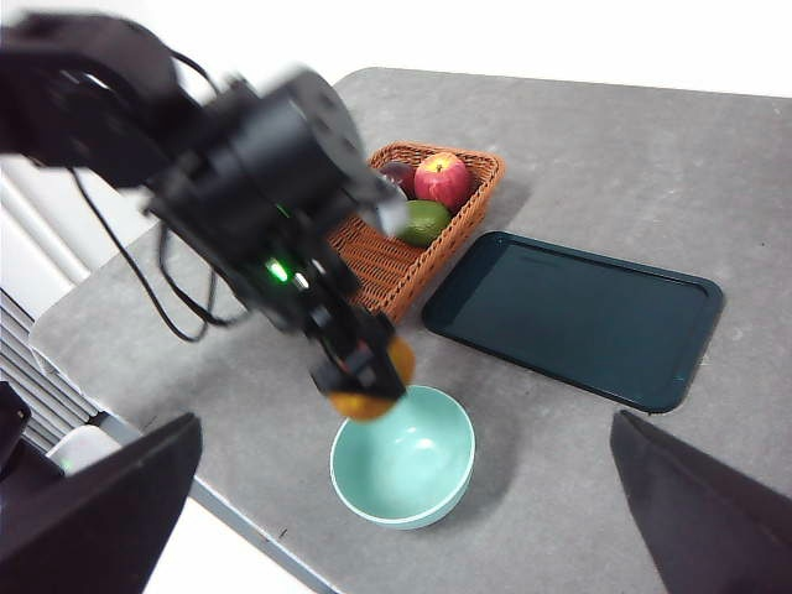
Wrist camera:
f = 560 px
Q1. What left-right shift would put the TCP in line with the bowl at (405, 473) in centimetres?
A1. left by 0.1

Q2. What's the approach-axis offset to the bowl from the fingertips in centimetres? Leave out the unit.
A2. 29.4

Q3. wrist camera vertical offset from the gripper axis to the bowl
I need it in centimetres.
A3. down by 24.9

